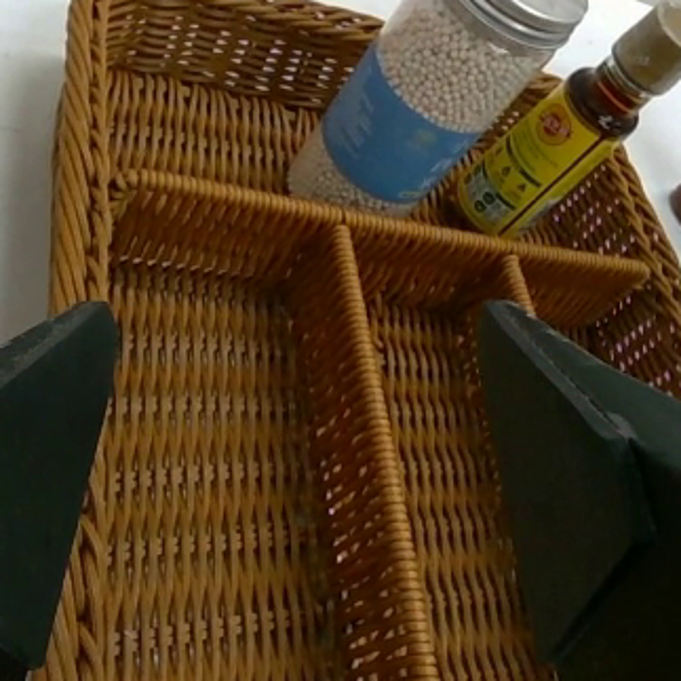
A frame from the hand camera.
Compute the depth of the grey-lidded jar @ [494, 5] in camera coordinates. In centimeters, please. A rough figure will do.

28

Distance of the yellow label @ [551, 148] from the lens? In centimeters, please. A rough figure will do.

36

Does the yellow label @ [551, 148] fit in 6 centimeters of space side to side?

yep

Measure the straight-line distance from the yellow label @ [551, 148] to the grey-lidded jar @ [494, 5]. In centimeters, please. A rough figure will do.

10

